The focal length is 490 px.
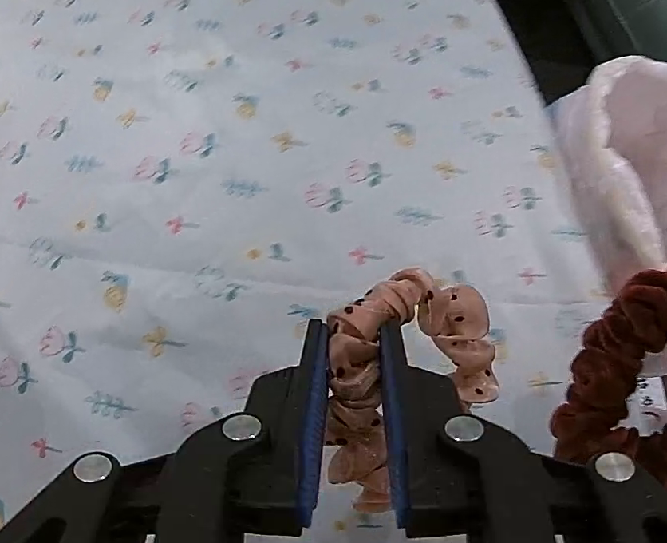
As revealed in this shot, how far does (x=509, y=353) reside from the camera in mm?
246

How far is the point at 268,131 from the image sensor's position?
10.94 inches

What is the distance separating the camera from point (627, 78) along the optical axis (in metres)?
0.327

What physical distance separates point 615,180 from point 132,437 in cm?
29.6

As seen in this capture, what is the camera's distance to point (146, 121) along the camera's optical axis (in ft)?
0.882

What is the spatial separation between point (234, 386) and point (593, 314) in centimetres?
20.1

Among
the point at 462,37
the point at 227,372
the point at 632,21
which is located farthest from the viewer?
the point at 632,21

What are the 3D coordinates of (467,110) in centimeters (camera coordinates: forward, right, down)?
(30.7, 8.9, -10.6)

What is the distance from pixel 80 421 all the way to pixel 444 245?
209mm

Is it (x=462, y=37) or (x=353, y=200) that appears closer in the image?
(x=353, y=200)

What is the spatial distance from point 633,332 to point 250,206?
19.3 cm

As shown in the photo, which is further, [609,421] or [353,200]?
[353,200]

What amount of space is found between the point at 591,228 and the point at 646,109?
200mm

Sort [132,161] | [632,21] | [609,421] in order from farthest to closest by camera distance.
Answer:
[632,21] → [132,161] → [609,421]

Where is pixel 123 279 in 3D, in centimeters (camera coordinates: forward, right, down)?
(23.2, -10.6, 0.6)

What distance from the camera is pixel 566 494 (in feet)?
0.219

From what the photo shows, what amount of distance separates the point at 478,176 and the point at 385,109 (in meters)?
0.072

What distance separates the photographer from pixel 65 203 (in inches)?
9.54

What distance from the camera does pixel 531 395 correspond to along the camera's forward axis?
23.8cm

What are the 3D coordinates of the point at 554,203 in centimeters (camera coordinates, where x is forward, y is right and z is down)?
(28.4, 13.8, -4.0)

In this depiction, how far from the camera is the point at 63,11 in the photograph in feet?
0.972

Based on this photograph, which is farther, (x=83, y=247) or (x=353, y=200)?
(x=353, y=200)

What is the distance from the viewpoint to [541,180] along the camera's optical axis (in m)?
0.290
